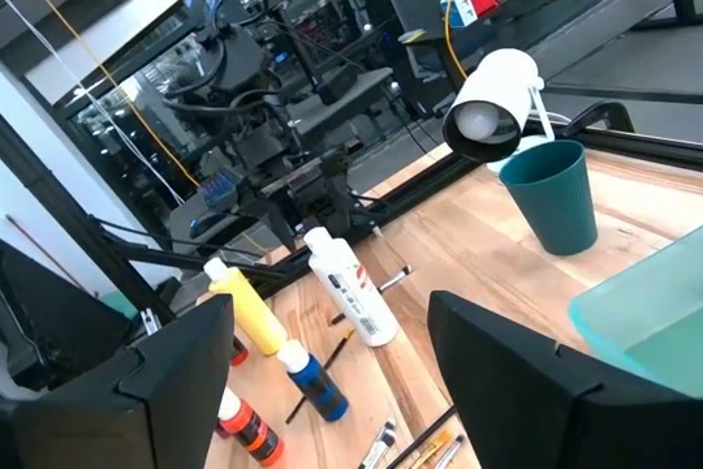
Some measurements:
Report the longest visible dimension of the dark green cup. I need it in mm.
122 millimeters
